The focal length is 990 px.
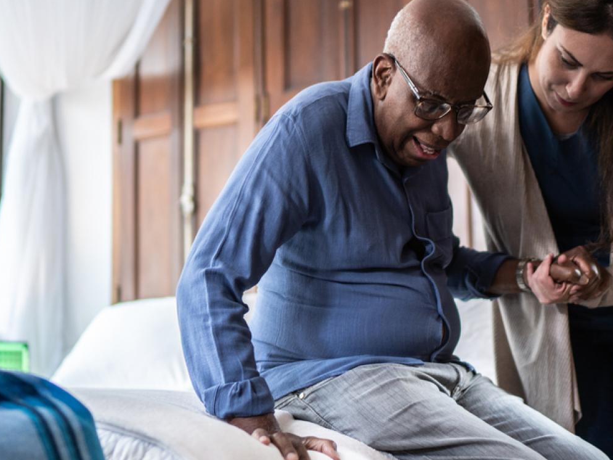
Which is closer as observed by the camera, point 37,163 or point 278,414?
point 278,414

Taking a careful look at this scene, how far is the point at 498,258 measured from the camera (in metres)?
1.85

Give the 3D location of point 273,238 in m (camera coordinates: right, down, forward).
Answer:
(-0.05, 0.01, 1.40)

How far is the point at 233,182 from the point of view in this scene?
4.72 feet

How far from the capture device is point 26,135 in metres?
3.99

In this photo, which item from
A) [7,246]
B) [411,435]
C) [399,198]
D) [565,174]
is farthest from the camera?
[7,246]

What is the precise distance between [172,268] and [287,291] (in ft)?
7.85

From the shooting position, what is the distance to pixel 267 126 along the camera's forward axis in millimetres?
1526

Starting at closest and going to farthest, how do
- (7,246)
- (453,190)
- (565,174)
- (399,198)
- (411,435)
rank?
(411,435) < (399,198) < (565,174) < (453,190) < (7,246)

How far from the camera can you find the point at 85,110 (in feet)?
13.7

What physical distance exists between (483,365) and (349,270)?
1.11 m

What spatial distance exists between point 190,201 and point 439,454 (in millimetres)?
2610

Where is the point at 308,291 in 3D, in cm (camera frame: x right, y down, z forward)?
(0, 9, 151)

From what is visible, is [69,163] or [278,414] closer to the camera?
[278,414]

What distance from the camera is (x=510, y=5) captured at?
10.2 ft

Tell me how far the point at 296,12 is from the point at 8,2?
1.04 meters

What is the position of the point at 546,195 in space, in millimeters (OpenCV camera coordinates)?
(464, -67, 1894)

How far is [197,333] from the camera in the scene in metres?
1.32

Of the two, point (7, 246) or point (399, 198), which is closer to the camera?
point (399, 198)

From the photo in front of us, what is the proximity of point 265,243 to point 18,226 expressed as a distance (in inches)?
106

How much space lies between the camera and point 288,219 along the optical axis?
143 cm

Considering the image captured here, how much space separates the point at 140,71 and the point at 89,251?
77 cm

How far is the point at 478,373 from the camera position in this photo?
1674 mm
